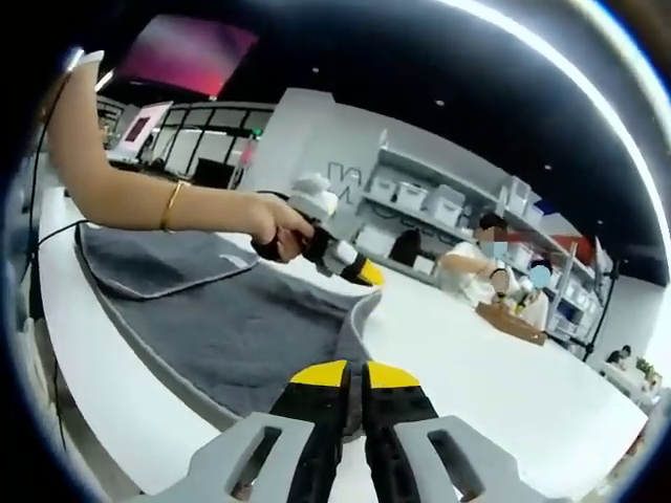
1. i need the depth for the grey towel seen at column 225, row 314
a) 21 cm
b) 10 cm
c) 5 cm
a)
2. Depth of the white tabletop seen at column 493, row 377 from the viewer?
a) 14 cm
b) 29 cm
c) 7 cm
d) 4 cm
b)
3. Work out how far the spot at pixel column 254, row 243 is from the camera's viewpoint.
a) 27 cm
b) 17 cm
c) 11 cm
a)
4. Which of the two, the spot at pixel column 201, row 150 or the spot at pixel column 452, row 328, is further from the camera?
a) the spot at pixel column 201, row 150
b) the spot at pixel column 452, row 328
a)
